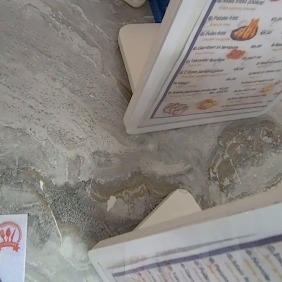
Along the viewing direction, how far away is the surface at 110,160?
The camera is 29.1 centimeters from the surface at 110,160.
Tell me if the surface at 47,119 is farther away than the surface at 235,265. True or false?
True.
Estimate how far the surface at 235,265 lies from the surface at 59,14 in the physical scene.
Roughly 25.6 centimeters in a straight line.
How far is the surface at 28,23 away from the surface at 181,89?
approx 15.5 centimeters
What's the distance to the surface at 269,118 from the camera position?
I'd estimate 35.8 centimeters.
